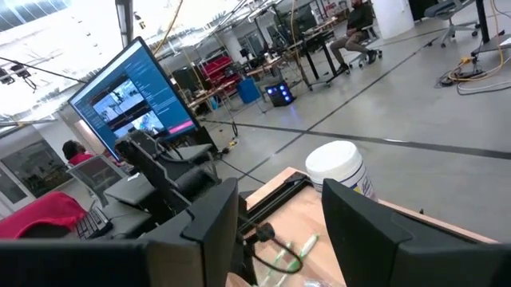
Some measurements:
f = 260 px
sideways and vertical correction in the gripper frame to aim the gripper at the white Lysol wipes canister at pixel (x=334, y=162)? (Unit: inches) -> In the tool frame, pointing the fingers straight at the white Lysol wipes canister at pixel (x=334, y=162) calls for a shift of 5.3 inches right and 5.7 inches down.
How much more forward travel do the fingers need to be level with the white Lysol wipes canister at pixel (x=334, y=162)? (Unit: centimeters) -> The white Lysol wipes canister at pixel (x=334, y=162) is 34.6 centimeters ahead.
